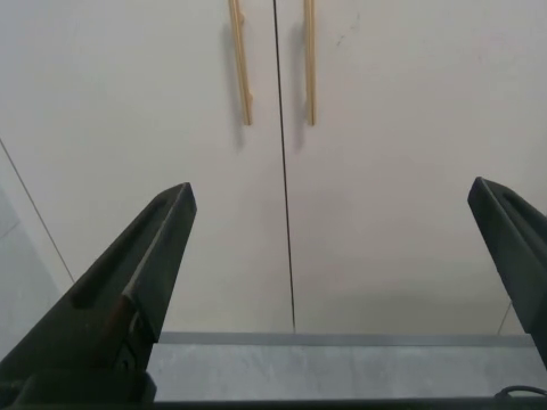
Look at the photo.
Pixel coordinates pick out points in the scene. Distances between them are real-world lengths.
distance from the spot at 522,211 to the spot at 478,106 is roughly 16.6 inches
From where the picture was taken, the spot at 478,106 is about 17.8 inches away.
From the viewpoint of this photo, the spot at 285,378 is 29.3 inches away.
